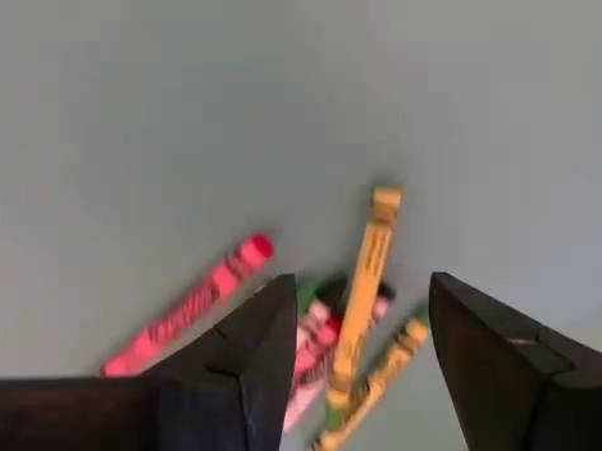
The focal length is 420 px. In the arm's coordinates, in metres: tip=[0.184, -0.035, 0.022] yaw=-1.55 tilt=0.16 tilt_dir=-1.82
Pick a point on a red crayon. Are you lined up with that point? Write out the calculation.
Red crayon: pixel (252, 254)
Spot straight below the gripper: (342, 248)
Error right in the picture ≈ -0.029 m
Error up in the picture ≈ 0.003 m
Picture right, in the arm's axes = (cos(yaw), sin(yaw)) = (cos(-1.55), sin(-1.55)) = (0.021, -1.000)
Picture up, in the arm's axes = (-sin(yaw), cos(yaw)) = (1.000, 0.021)
Move = error right × picture right + error up × picture up = -0.029 × (0.021, -1.000) + 0.003 × (1.000, 0.021) = (0.002, 0.029) m
New position = tip + move = (0.184, -0.035) + (0.002, 0.029) = (0.186, -0.006) m
Length of the move = √(0.002² + 0.029²) = 0.029 m
Lined up (within 0.02 m)? 0.029 ≥ 0.02, so no
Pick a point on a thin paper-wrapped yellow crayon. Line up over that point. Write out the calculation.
Thin paper-wrapped yellow crayon: pixel (404, 346)
Spot straight below the gripper: (342, 248)
Error right in the picture ≈ 0.022 m
Error up in the picture ≈ -0.037 m
Picture right, in the arm's axes = (cos(yaw), sin(yaw)) = (cos(-1.55), sin(-1.55)) = (0.021, -1.000)
Picture up, in the arm's axes = (-sin(yaw), cos(yaw)) = (1.000, 0.021)
Move = error right × picture right + error up × picture up = 0.022 × (0.021, -1.000) + (-0.037) × (1.000, 0.021) = (-0.037, -0.023) m
New position = tip + move = (0.184, -0.035) + (-0.037, -0.023) = (0.147, -0.058) m
Length of the move = √((-0.037)² + (-0.023)²) = 0.044 m
Lined up to begin with (within 0.02 m)? 0.044 ≥ 0.02, so no
